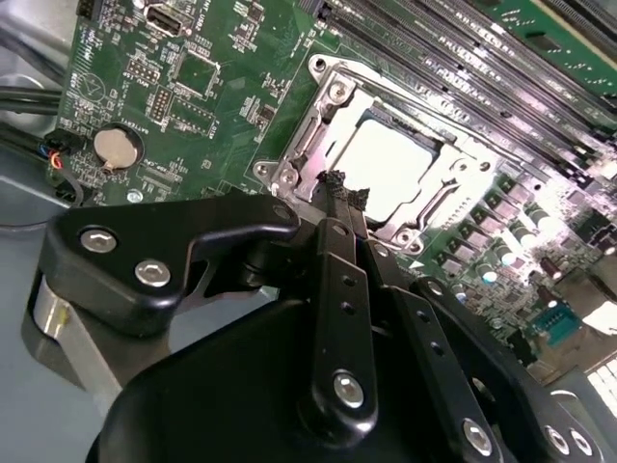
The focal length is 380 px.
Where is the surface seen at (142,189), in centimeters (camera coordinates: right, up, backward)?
(-8.5, 2.1, -19.7)

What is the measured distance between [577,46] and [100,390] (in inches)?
6.81

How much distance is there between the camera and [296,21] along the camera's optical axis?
0.509 feet

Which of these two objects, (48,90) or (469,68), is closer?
(469,68)

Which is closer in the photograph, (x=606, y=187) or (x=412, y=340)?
(x=412, y=340)

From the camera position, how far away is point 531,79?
16.2 cm

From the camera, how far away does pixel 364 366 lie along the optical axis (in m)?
0.069

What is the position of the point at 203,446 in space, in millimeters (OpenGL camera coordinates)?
(-14, -30, -52)

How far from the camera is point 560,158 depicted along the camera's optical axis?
18.1 cm

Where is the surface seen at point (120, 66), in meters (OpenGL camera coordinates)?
(-0.081, 0.071, -0.166)

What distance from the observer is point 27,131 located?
0.652 feet

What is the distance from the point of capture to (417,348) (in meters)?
0.080

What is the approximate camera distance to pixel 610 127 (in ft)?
0.560

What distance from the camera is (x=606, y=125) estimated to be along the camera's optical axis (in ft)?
0.562

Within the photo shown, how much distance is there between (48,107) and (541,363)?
30.3 centimetres

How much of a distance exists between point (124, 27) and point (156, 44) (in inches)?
0.54

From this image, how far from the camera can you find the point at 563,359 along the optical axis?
0.746ft

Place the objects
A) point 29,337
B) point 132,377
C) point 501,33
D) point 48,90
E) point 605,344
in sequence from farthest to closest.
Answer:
point 605,344 → point 48,90 → point 501,33 → point 29,337 → point 132,377

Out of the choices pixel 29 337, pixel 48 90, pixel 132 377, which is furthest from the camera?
pixel 48 90

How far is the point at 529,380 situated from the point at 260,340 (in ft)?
0.219

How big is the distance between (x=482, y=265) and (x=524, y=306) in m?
0.048

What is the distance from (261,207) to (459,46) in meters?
0.113

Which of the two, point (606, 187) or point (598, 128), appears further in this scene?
point (606, 187)
